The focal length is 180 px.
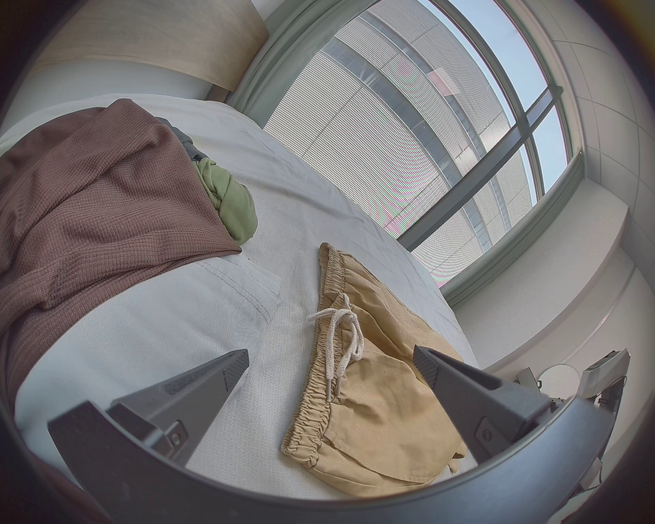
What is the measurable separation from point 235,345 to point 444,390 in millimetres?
129

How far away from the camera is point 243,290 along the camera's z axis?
0.440ft

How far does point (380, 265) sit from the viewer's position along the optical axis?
511mm

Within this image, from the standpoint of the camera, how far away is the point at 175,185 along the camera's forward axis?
0.412 ft

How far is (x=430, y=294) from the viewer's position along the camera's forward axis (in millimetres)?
826

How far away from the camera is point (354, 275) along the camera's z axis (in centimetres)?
26.9

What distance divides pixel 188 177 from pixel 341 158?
1.076 m

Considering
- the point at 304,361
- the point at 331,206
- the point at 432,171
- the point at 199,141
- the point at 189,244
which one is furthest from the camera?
the point at 432,171

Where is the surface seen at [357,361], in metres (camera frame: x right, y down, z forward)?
(0.034, 0.109, 0.177)

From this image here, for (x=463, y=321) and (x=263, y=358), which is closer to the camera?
(x=263, y=358)

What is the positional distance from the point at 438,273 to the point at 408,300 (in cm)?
136.7

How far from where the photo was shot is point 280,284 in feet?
0.693

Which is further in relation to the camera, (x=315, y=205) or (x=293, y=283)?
(x=315, y=205)

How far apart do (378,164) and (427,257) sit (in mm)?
916

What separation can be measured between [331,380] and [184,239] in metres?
0.176

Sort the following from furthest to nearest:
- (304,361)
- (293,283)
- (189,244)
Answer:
(293,283), (304,361), (189,244)

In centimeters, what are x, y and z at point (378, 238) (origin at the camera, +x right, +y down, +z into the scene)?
(22.5, -10.8, 75.1)

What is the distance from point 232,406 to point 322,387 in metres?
0.077

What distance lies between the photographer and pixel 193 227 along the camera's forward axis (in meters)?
0.123

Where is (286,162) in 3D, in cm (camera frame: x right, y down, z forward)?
(-14.4, -35.2, 55.9)

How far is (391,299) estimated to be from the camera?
389mm

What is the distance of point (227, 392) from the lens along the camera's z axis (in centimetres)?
6.4

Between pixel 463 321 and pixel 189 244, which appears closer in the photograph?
pixel 189 244
